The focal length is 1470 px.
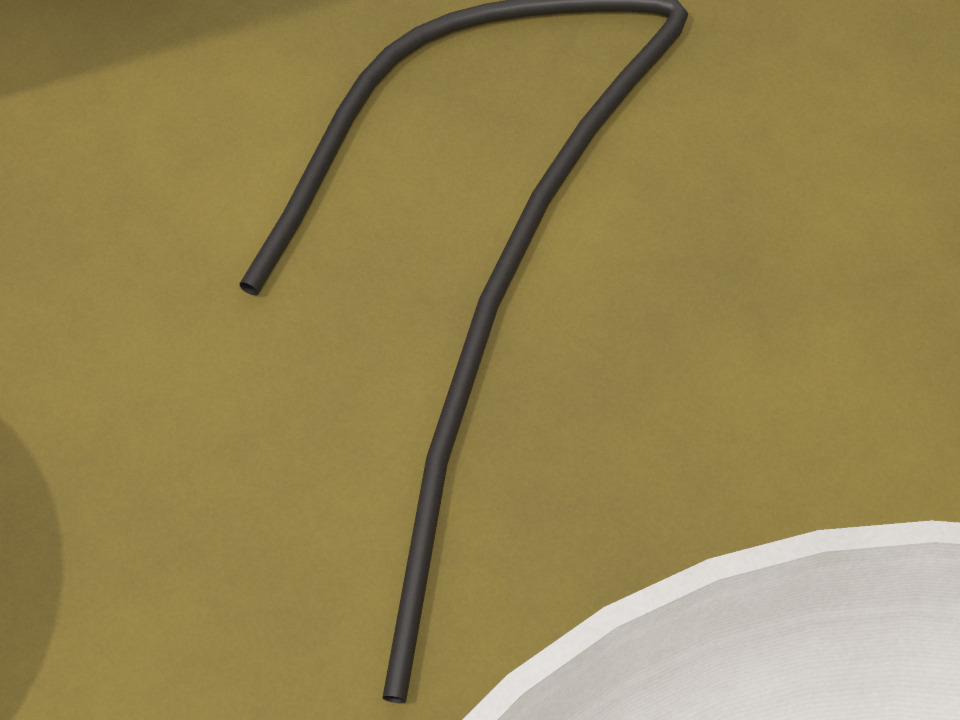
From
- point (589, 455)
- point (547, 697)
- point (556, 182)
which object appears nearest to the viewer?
point (547, 697)

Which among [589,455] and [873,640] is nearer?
[873,640]

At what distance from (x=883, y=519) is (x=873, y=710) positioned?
0.05 metres

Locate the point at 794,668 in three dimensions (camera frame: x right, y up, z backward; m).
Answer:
(0.044, -0.043, -0.206)

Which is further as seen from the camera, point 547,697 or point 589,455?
point 589,455

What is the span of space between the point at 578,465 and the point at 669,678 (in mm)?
61

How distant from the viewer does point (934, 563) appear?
0.20m

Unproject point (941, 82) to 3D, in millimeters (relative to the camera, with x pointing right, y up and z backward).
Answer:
(93, 56, -296)

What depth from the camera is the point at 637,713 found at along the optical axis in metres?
0.20

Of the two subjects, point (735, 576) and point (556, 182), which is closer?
point (735, 576)

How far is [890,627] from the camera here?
204 mm

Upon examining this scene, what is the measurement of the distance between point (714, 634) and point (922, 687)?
0.113ft

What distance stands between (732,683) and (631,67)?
0.441ft

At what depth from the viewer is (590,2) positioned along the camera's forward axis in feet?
0.98

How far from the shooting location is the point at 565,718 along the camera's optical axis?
0.631 feet

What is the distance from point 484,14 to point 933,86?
0.09 meters

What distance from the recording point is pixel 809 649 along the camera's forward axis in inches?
8.06

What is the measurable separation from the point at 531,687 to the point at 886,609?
53 mm

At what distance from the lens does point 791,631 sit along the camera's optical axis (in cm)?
20.2

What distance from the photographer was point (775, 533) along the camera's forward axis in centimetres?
24.9

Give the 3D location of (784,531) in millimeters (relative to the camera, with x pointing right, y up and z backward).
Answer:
(51, -29, -249)

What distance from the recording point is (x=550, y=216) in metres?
0.28

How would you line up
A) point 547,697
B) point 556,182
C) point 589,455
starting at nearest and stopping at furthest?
point 547,697
point 589,455
point 556,182
